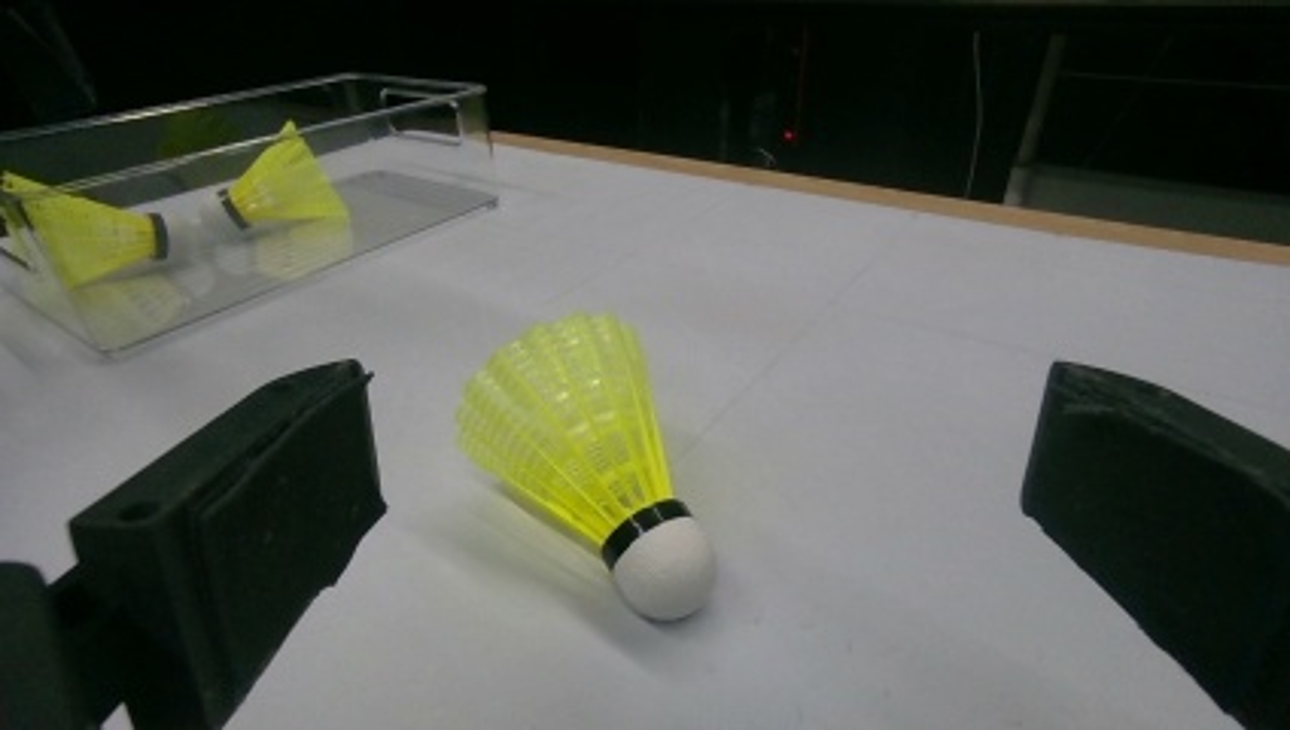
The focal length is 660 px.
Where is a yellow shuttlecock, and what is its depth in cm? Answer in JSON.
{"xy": [558, 424], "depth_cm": 17.9}
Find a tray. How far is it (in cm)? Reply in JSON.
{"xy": [181, 205], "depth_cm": 29.5}
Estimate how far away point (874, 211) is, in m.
0.424
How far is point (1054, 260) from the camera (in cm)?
35.5
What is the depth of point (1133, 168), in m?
1.003
